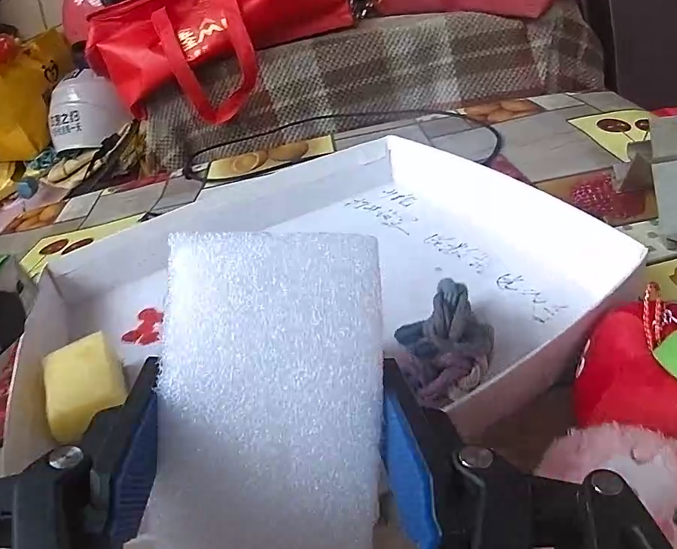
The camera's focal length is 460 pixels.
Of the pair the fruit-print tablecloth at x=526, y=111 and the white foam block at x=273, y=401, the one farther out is the fruit-print tablecloth.
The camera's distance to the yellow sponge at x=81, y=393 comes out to 191mm.
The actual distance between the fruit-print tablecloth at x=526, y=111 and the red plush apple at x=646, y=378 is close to 447mm.
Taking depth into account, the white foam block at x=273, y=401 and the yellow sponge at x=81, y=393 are 139mm apart.
